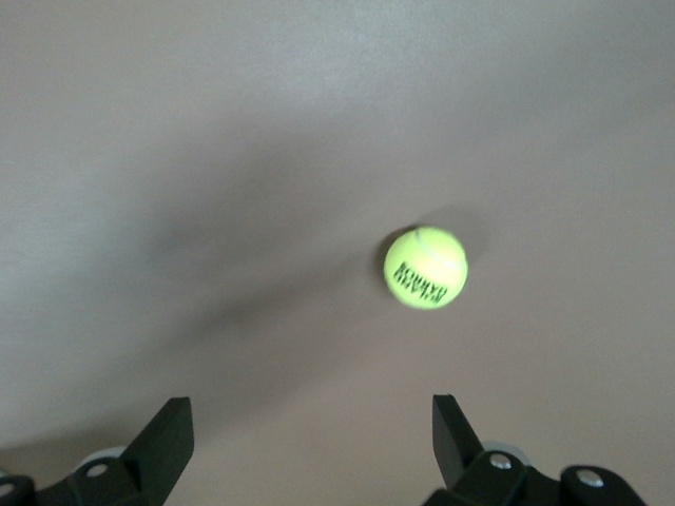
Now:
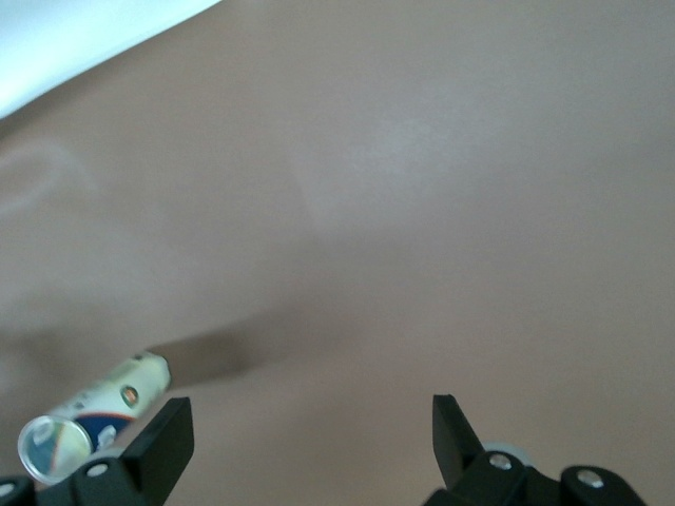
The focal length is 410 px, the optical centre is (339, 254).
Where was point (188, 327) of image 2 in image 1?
[25, 432]
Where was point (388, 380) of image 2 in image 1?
[337, 455]
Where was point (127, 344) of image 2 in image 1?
out of view
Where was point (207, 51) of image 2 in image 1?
out of view
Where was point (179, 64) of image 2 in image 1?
out of view
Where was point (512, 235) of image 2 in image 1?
[505, 255]
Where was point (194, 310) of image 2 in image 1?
[28, 409]
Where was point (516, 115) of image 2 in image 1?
[517, 60]
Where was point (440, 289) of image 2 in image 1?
[401, 339]
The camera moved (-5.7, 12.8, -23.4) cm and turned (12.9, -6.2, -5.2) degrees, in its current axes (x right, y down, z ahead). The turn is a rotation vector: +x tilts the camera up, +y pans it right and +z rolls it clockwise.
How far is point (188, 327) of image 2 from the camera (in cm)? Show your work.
In image 1: (25, 432)
Lens distortion: small
Corrected for the turn = (25, 432) rotated by (-12.9, 6.2, 5.2) degrees = (39, 505)
Disparity in y = 505 - 327 = 178 px
Pixels from centre = 505 - 254 = 251 px
Depth = (focal length * move down - pixels from centre * move ahead) / disparity = (410 * 12.8 - 251 * (-23.4)) / 178 = (5248 - (-5873.4)) / 178 = 11121.4 / 178 = 62.5 cm
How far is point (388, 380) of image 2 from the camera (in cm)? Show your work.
In image 1: (337, 455)
Lens distortion: small
Corrected for the turn = (337, 455) rotated by (-12.9, 6.2, 5.2) degrees = (359, 588)
Disparity in y = 588 - 380 = 208 px
Pixels from centre = 588 - 254 = 334 px
Depth = (focal length * move down - pixels from centre * move ahead) / disparity = (410 * 12.8 - 334 * (-23.4)) / 208 = (5248 - (-7815.6)) / 208 = 13063.6 / 208 = 62.8 cm
